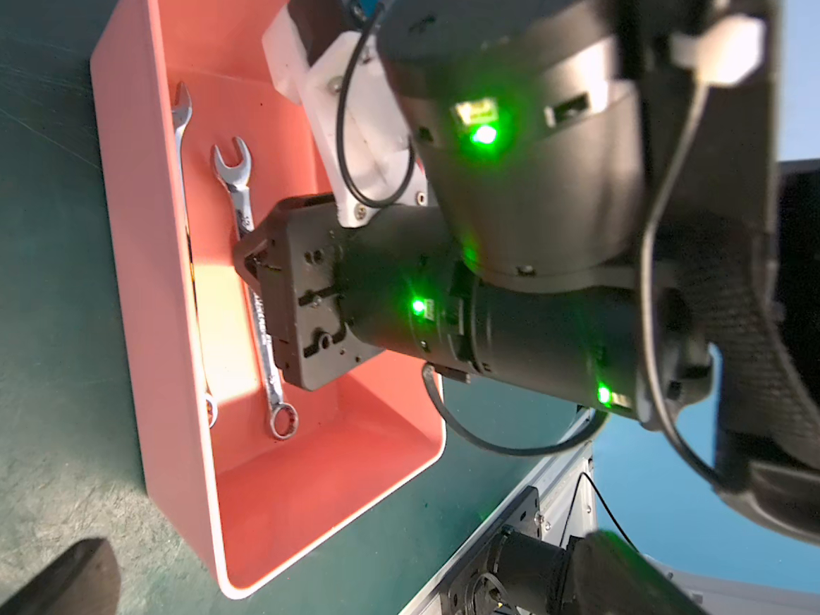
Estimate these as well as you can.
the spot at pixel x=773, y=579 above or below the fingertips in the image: Below.
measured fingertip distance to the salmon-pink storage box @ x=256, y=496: 17 cm.
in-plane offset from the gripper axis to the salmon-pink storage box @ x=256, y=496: Left 5 cm / down 13 cm.
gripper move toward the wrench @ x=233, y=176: Left 7 cm / up 0 cm / forward 19 cm.
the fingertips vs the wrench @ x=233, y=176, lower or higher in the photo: Lower.
